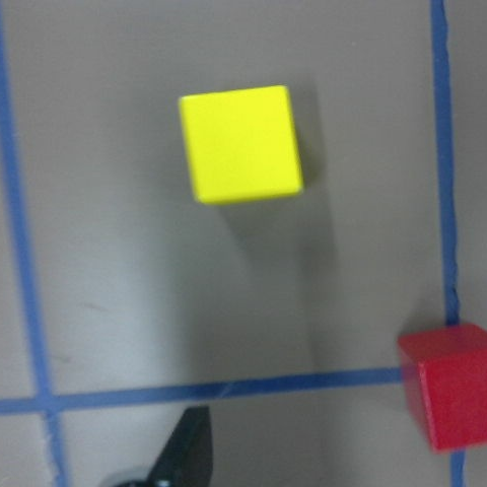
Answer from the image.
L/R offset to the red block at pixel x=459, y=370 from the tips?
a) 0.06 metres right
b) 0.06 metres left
a)

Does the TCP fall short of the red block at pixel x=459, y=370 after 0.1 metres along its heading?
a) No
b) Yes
a)

